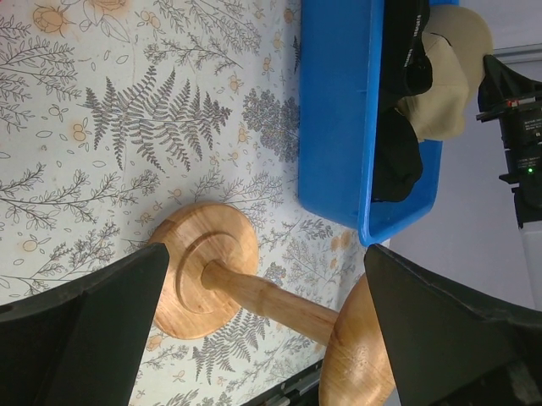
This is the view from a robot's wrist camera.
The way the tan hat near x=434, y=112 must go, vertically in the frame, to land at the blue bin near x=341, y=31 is up.
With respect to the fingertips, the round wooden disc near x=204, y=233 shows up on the left side of the frame.
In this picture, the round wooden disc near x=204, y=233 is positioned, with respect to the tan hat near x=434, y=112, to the left.
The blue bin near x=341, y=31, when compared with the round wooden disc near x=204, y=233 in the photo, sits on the right.
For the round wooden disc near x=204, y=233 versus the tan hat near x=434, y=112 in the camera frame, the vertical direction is down.
